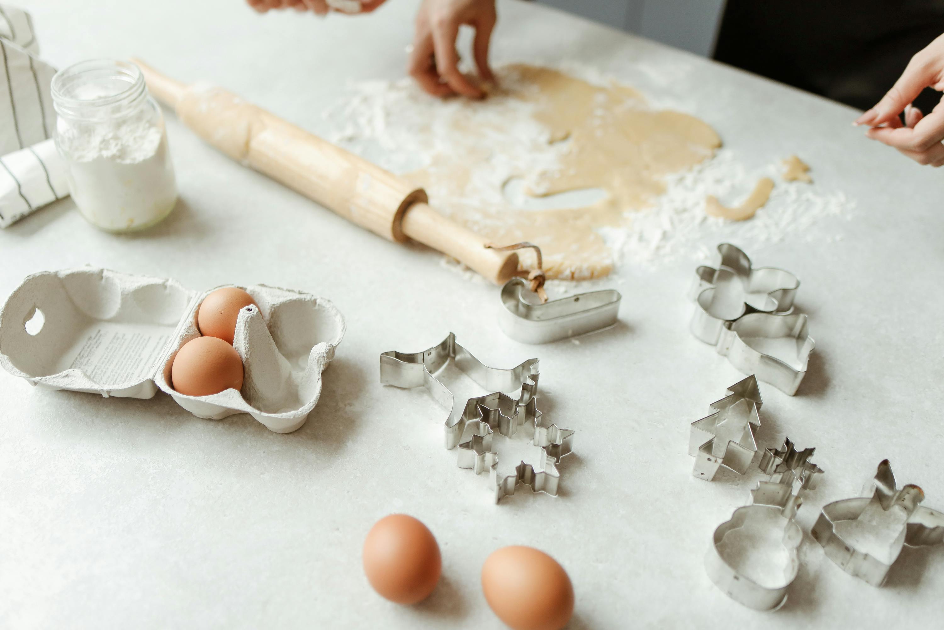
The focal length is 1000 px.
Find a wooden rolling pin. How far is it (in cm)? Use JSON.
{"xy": [325, 173], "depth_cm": 82.6}
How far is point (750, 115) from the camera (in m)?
0.968
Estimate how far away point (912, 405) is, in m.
0.713
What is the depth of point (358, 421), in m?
0.691
